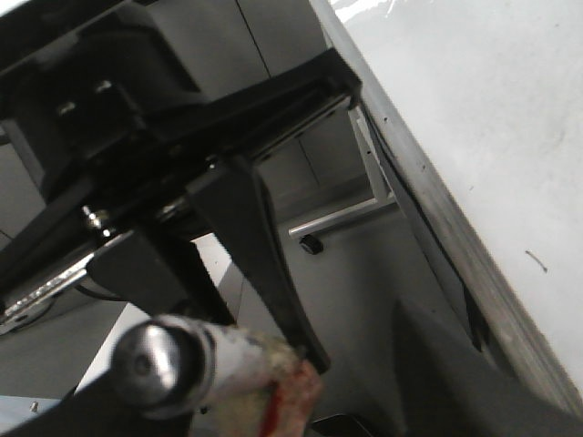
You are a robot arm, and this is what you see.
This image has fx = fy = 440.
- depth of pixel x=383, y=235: 1.42 m
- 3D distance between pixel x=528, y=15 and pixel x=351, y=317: 1.14 m
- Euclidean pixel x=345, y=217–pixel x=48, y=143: 1.37 m
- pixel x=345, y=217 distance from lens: 1.49 m
